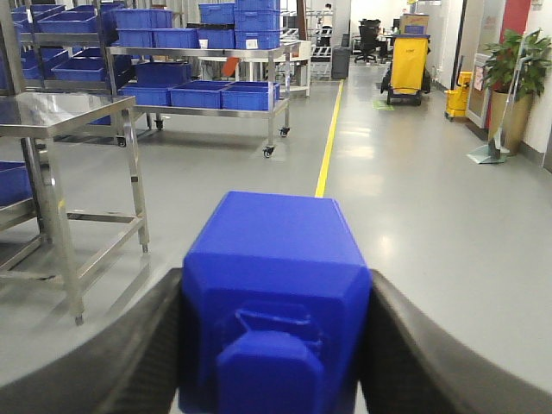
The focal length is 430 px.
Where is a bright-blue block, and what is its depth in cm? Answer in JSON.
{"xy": [276, 284], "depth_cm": 10.3}
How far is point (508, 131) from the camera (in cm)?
366.0
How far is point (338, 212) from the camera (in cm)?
14.3
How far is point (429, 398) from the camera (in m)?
0.070
